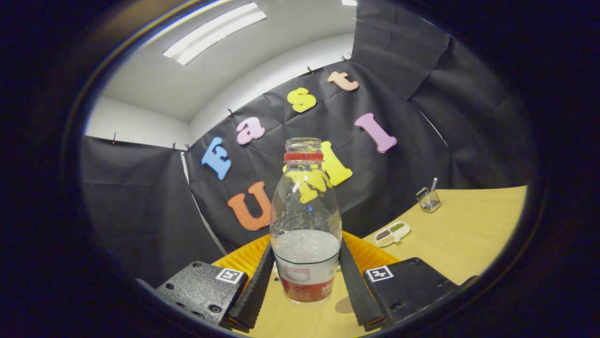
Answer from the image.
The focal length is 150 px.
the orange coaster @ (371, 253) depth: 3.5 inches
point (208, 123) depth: 51.1 inches
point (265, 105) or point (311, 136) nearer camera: point (311, 136)
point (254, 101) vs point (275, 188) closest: point (275, 188)
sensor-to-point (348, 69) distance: 40.6 inches
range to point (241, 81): 52.7 inches
